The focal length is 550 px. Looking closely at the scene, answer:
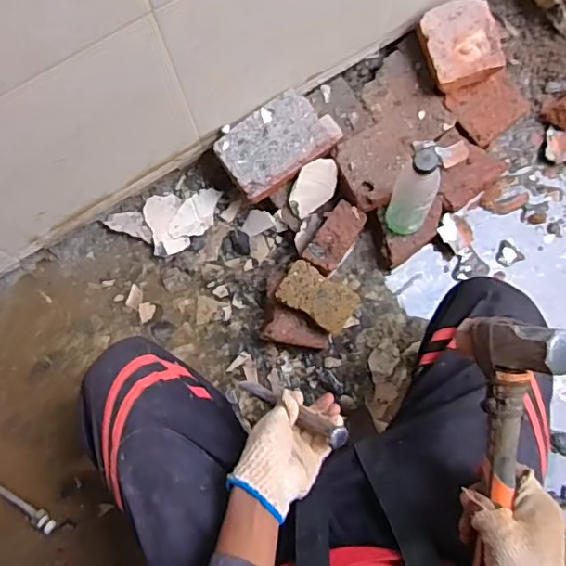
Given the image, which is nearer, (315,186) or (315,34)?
(315,34)

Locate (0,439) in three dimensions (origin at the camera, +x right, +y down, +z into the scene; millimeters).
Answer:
(-423, 234, 811)

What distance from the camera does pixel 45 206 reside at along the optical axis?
29.32 inches

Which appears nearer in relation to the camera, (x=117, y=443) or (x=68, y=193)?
(x=117, y=443)

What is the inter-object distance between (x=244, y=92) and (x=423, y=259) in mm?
381

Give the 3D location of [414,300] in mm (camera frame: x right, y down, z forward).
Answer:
(205, 27, 861)

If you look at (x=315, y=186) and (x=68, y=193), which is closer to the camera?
(x=68, y=193)

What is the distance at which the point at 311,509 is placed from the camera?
542 mm

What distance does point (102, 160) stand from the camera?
0.724 metres

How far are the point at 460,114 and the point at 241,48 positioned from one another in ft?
1.246

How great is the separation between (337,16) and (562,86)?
0.419 meters

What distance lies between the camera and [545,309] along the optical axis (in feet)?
2.805

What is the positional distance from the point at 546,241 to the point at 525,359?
18.87 inches

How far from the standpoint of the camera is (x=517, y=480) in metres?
0.483

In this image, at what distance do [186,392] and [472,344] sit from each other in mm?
317

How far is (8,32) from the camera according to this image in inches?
18.56

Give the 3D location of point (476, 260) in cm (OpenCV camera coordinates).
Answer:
(30.4, -3.6, 86.6)

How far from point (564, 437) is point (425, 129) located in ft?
1.670

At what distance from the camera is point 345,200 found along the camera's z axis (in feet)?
2.680

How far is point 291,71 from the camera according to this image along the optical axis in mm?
794

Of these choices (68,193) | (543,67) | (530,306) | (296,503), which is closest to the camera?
(296,503)

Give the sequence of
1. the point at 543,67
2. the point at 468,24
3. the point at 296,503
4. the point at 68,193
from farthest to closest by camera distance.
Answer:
the point at 543,67 > the point at 468,24 > the point at 68,193 > the point at 296,503

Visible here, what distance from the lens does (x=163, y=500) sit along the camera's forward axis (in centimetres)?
54.5
